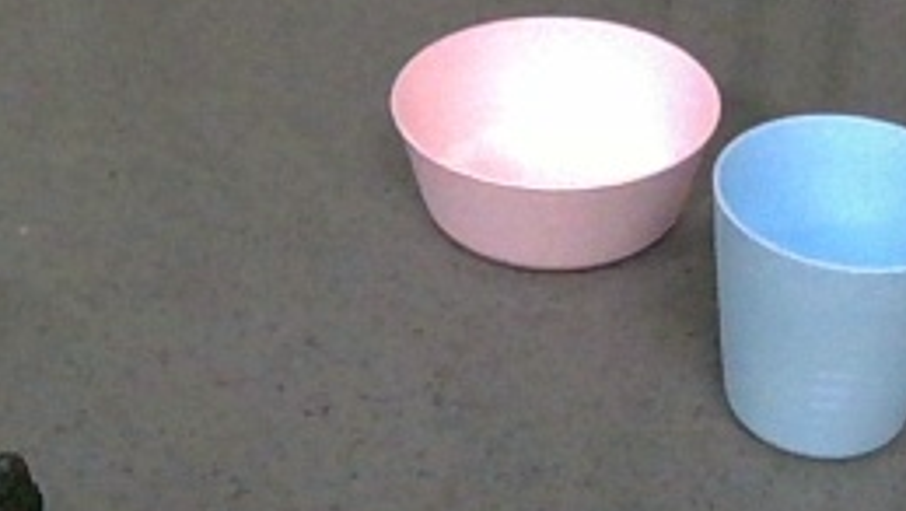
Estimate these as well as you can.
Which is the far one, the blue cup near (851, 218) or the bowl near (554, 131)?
The bowl.
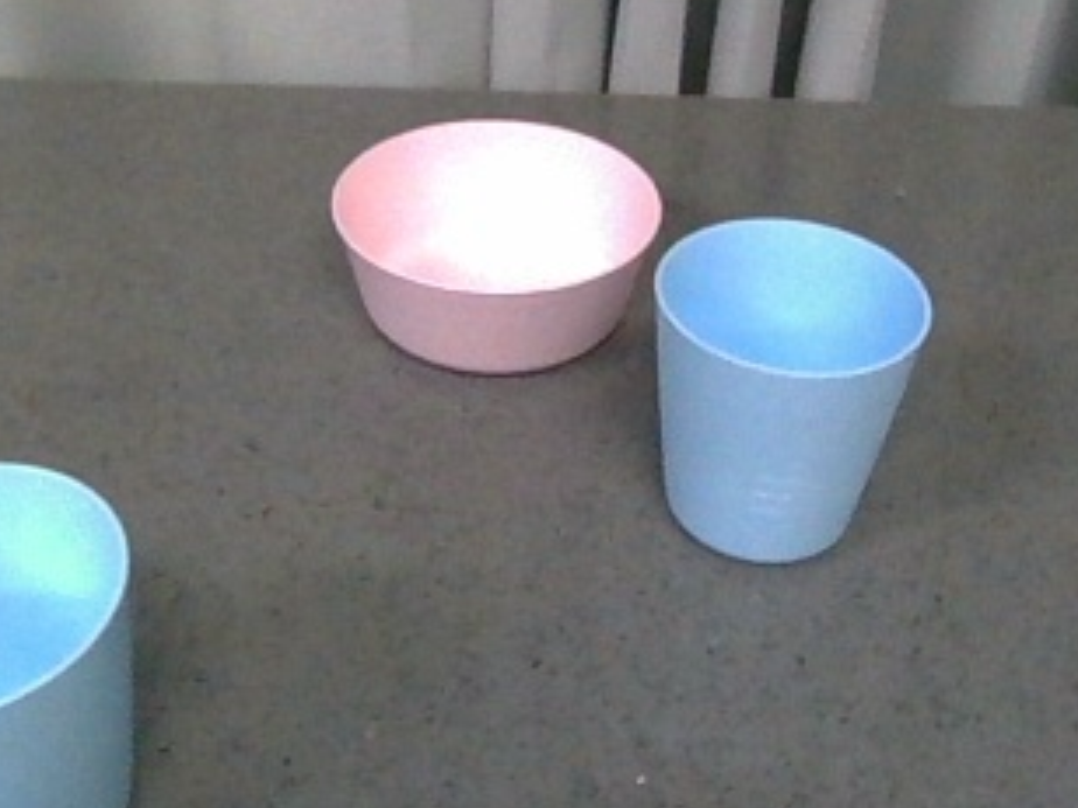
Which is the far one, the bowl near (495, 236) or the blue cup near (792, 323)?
The bowl.
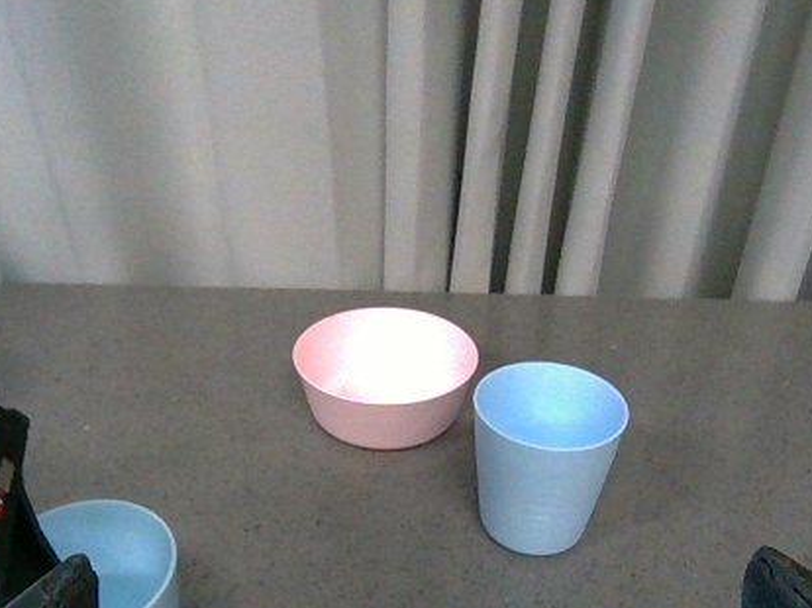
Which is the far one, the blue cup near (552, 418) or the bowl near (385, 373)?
The bowl.
